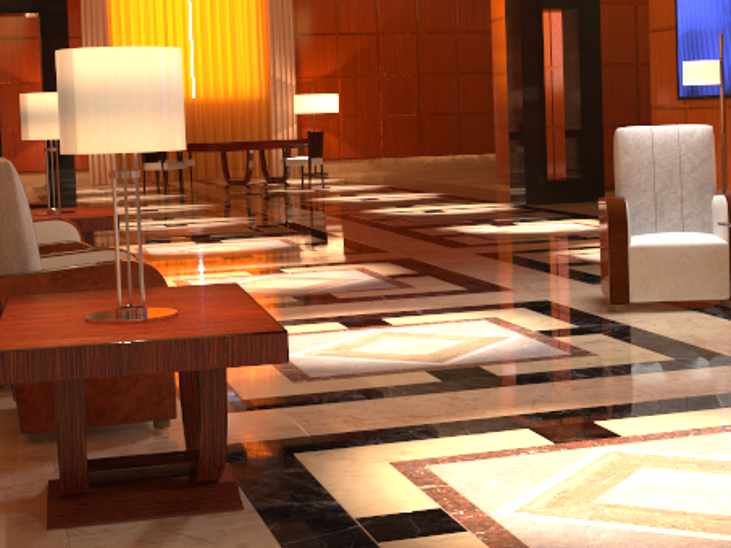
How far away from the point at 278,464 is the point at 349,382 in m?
1.34

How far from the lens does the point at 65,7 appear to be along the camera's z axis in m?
14.7

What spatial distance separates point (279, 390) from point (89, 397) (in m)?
0.96

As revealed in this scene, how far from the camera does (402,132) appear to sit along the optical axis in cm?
2768

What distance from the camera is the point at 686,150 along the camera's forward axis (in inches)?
305

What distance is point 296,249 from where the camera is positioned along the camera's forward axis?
11829mm

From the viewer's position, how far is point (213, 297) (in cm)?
439

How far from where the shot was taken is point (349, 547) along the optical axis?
11.8 feet

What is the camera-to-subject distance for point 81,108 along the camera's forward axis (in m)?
3.80

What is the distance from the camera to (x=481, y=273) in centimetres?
952

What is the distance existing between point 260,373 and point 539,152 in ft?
34.4

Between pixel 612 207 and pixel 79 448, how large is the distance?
4.24 meters

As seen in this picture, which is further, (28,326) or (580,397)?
(580,397)

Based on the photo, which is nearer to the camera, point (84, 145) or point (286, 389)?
point (84, 145)

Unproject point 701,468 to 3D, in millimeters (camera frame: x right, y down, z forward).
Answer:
(990, 573, 4191)

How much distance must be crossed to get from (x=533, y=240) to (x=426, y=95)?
16.3 m

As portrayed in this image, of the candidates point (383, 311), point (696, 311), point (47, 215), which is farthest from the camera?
point (47, 215)

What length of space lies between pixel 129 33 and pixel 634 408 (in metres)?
22.3

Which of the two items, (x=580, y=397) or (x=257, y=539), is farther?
(x=580, y=397)

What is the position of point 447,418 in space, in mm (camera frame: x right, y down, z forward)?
(291, 506, 5044)

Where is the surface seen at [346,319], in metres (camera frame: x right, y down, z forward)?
(-0.10, 0.24, 7.59)

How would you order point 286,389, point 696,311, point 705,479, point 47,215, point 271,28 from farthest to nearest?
1. point 271,28
2. point 47,215
3. point 696,311
4. point 286,389
5. point 705,479

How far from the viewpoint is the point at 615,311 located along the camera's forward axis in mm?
7468
